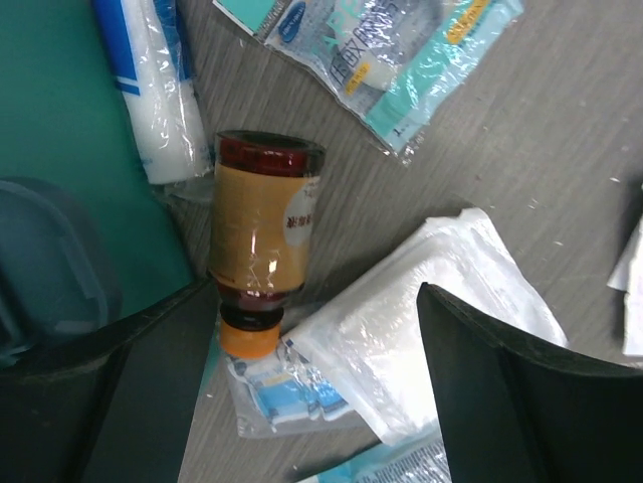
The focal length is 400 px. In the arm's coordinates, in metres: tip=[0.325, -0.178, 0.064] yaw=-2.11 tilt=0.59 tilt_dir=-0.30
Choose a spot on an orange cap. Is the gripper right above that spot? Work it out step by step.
Orange cap: at (246, 344)
Going straight down, the gripper lands at: (332, 248)
Gap right in the image ≈ -0.034 m
Gap up in the image ≈ -0.038 m
Image right, in the arm's axes = (cos(yaw), sin(yaw)) = (cos(-2.11), sin(-2.11)) = (-0.513, -0.858)
Image up, in the arm's axes = (-sin(yaw), cos(yaw)) = (0.858, -0.513)
Move = gap right · image right + gap up · image up = -0.034 · (-0.513, -0.858) + (-0.038) · (0.858, -0.513) = (-0.015, 0.049) m
Goal = tip + move = (0.325, -0.178) + (-0.015, 0.049) = (0.310, -0.129) m
Distance to move = √((-0.015)² + 0.049²) = 0.051 m
Lined up (within 0.02 m)? 0.051 ≥ 0.02, so no
